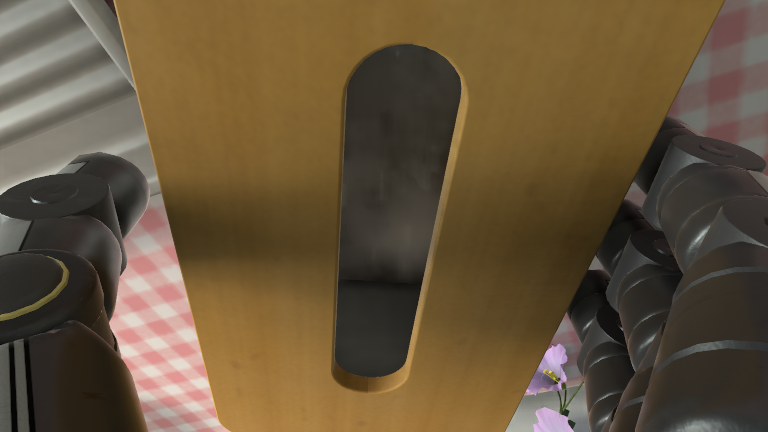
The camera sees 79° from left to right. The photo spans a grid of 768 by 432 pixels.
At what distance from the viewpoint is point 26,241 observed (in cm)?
10.5

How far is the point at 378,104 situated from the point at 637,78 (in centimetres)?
12.4

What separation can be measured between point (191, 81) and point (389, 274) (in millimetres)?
192

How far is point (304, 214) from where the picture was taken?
13.1cm

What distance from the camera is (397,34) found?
0.101m

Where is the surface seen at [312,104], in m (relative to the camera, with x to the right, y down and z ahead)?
(-0.017, -0.026, 0.111)

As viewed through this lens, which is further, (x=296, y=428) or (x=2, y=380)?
(x=296, y=428)

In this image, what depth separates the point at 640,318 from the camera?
0.380ft

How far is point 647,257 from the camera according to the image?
129 mm

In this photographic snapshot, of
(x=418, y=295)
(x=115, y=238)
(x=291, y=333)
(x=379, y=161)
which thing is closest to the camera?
(x=115, y=238)

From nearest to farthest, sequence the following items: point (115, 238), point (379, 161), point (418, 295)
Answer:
1. point (115, 238)
2. point (379, 161)
3. point (418, 295)

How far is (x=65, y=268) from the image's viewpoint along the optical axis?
96mm

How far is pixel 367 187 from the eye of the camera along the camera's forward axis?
242 mm

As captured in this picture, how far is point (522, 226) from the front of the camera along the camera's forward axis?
0.134 metres

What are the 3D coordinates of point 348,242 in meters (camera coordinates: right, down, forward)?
(-0.020, 0.015, 0.265)

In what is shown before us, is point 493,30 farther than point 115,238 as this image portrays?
No

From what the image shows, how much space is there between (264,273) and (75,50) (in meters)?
0.136

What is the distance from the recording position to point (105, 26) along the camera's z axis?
0.166m

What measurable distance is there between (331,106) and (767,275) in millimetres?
88

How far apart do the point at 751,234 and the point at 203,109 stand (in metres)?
0.114

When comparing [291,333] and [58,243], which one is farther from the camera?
[291,333]

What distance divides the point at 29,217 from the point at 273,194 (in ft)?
0.192

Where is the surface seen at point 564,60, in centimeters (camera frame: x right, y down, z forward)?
(4.0, -3.5, 10.4)
